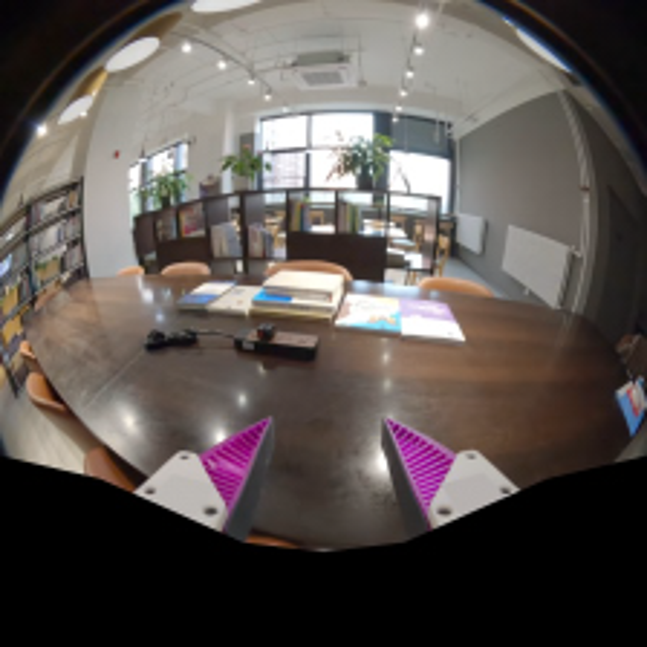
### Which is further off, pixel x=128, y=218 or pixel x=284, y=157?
pixel x=284, y=157

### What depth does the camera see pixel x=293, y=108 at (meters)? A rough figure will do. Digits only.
4.5

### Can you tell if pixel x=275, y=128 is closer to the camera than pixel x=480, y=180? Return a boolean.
false

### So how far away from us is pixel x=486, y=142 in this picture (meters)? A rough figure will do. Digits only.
2.9

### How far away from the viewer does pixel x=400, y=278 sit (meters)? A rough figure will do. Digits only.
3.7

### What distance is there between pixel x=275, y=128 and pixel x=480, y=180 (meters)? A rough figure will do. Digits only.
5.2

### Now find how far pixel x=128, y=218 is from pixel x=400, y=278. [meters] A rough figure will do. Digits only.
5.7

